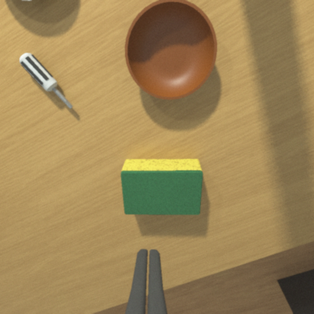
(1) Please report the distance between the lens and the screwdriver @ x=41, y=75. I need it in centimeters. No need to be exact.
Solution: 27 cm
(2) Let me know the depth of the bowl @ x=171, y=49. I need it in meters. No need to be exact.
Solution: 0.26 m
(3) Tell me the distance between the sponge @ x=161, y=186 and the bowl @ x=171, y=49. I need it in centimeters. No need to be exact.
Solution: 17 cm
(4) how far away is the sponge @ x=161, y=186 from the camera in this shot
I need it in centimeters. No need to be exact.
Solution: 30 cm
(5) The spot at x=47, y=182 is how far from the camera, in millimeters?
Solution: 351 mm
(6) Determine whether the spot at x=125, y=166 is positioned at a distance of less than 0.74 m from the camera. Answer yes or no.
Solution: Yes
